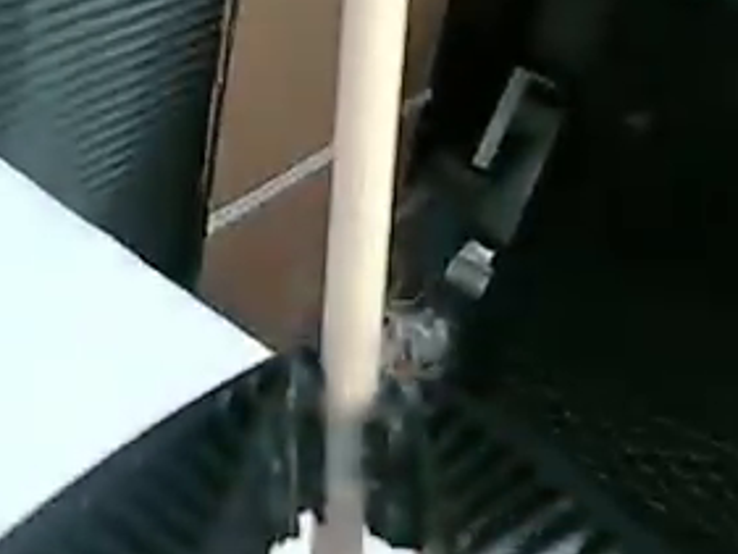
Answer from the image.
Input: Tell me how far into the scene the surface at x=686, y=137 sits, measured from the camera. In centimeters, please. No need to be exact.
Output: 53 centimeters.
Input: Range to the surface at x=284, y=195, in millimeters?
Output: 1351 millimeters.
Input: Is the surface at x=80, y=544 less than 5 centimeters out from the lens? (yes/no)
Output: No.
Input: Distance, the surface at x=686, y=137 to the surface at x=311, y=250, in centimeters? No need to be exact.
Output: 100 centimeters.
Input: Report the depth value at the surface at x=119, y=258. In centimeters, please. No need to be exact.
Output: 50 centimeters.
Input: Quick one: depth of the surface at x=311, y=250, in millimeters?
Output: 1505 millimeters.
